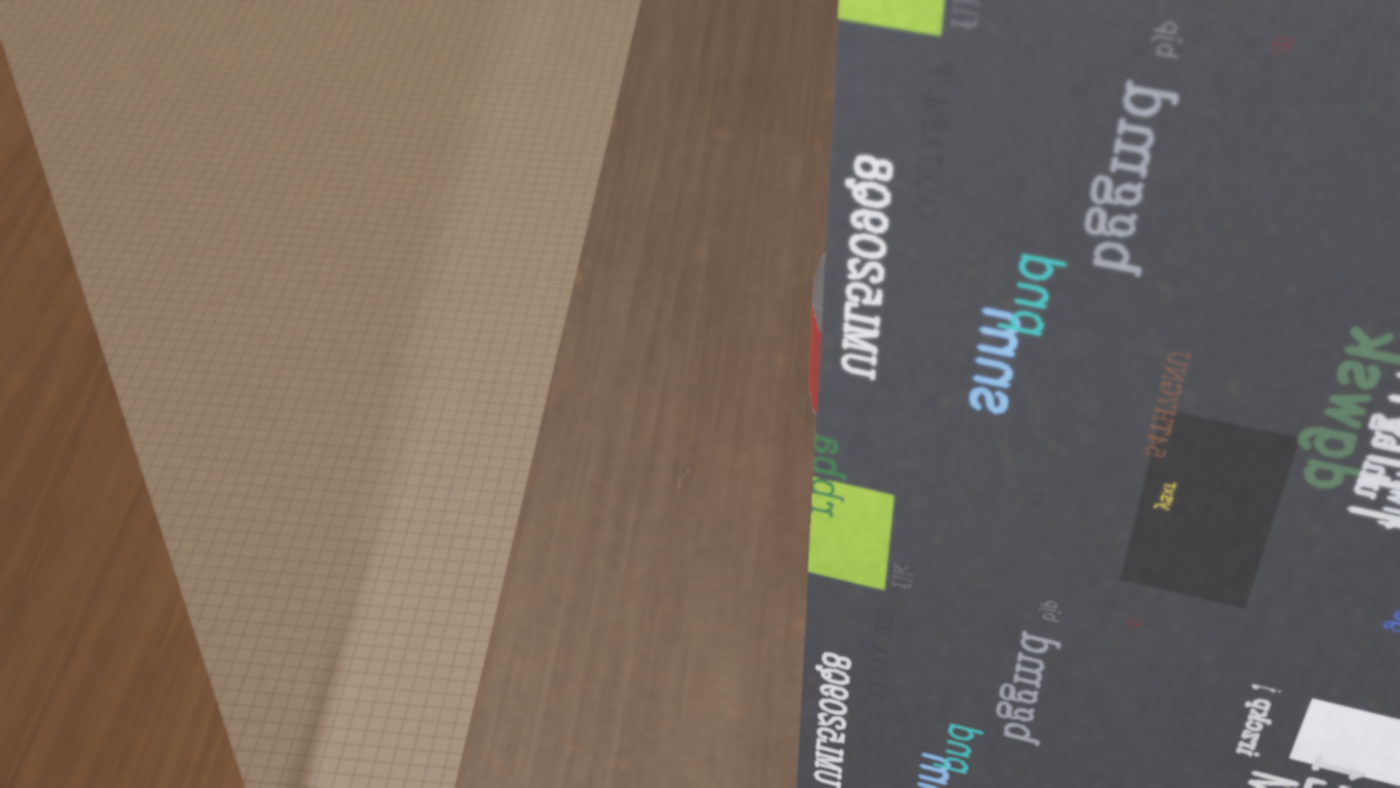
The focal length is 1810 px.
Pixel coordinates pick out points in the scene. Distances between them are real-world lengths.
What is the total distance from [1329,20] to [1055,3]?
0.024 meters

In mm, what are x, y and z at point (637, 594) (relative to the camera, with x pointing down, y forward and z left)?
(42, 381, 13)

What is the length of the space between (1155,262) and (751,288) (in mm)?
271

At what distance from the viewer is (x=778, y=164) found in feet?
1.596

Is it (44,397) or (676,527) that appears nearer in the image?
(676,527)

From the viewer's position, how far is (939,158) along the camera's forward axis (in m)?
0.182

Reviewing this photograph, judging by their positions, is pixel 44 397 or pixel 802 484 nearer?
pixel 802 484

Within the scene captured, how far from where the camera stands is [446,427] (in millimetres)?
1403

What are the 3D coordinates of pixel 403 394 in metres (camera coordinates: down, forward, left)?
(0.000, 1.429, 0.234)

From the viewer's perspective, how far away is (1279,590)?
0.208m

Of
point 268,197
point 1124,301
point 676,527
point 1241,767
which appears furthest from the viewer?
point 268,197

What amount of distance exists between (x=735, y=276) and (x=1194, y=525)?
25.7 cm

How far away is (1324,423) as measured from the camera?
0.189 metres

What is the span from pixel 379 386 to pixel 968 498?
49.41 inches

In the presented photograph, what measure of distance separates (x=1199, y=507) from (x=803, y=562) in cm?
18.9

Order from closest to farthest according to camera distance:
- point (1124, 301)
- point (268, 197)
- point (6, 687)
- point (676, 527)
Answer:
point (1124, 301)
point (676, 527)
point (6, 687)
point (268, 197)

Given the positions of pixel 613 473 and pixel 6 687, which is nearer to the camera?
pixel 613 473

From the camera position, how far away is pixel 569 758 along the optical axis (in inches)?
13.88

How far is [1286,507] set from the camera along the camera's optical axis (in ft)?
0.653

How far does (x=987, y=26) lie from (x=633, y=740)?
0.216 metres

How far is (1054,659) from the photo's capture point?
229 mm

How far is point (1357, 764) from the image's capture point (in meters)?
0.224

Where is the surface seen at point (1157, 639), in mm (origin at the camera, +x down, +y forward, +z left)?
(30, 220, -56)
